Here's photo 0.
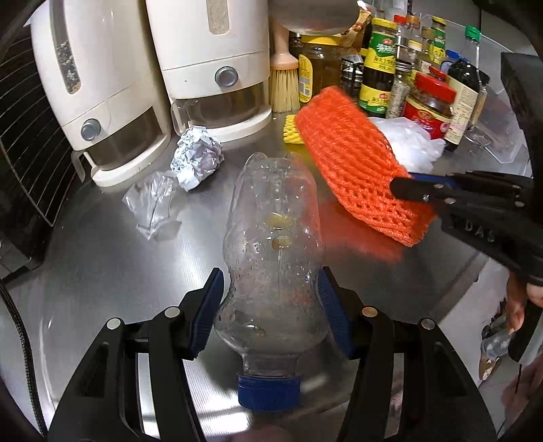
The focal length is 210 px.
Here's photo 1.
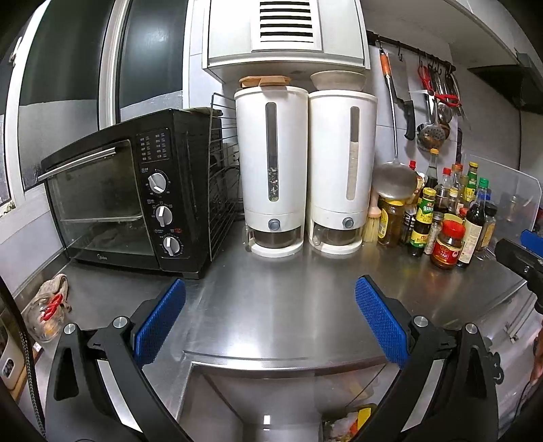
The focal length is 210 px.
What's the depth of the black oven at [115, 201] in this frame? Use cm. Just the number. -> 36.1
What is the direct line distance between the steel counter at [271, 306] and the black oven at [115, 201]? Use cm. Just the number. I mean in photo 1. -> 39.3
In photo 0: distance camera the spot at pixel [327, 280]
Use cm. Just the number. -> 10.0
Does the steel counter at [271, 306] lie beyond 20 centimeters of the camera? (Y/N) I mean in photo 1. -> Y
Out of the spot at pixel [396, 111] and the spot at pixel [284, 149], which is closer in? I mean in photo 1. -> spot at pixel [284, 149]
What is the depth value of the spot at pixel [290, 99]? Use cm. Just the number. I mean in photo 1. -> 36.3
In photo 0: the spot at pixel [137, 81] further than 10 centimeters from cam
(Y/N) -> Y
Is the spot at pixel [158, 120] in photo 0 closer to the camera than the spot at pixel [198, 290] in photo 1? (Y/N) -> Y
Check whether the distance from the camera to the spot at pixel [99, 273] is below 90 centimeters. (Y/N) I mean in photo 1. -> Y
